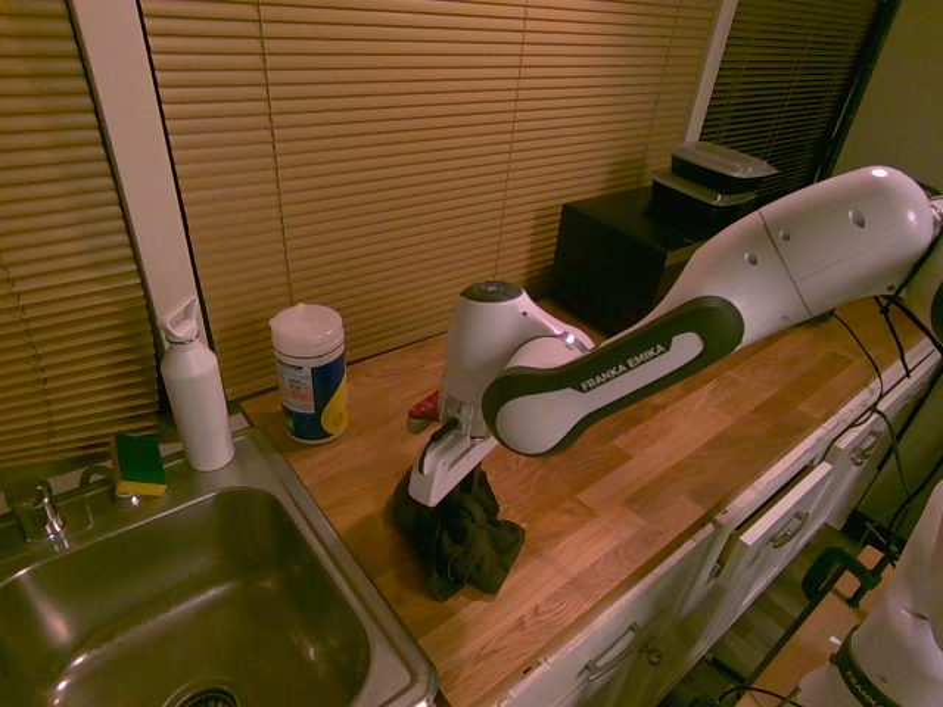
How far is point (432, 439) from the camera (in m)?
0.670
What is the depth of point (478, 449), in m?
0.758
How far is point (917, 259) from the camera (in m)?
0.486
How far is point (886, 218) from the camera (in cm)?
46.3
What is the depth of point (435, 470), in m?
0.677
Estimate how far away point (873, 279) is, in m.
0.488
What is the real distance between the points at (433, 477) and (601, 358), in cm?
25.8
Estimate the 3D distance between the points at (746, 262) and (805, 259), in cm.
4.4
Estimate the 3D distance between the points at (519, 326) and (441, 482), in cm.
20.7
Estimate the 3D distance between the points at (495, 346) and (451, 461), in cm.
15.6
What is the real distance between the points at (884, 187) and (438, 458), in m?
0.491
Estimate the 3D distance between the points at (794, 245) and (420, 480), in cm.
45.5
